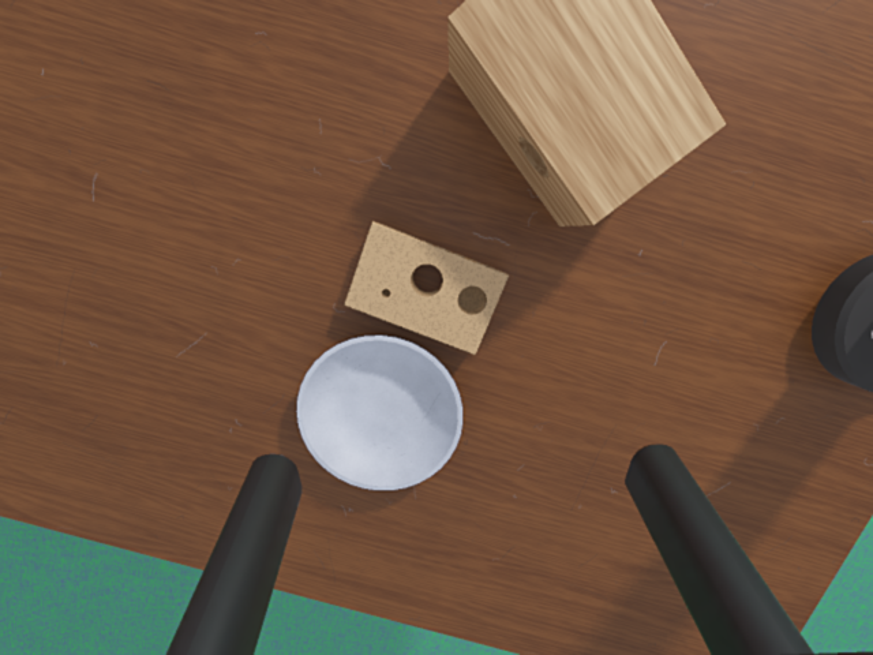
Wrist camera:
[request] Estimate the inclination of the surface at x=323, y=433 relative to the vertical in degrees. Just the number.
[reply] 43
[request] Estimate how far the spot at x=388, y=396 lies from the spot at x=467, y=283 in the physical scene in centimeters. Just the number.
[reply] 9.6
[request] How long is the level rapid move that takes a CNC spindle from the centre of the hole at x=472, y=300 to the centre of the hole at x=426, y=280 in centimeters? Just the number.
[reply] 3.0
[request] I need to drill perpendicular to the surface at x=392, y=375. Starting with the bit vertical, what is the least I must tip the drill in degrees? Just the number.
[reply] 0
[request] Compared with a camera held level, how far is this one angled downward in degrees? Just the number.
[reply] 77
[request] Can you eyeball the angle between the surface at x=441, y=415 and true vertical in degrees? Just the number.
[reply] 49
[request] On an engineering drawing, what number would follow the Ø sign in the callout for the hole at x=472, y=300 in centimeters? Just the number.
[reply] 1.8
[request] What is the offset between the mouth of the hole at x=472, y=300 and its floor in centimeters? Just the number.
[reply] 1.5
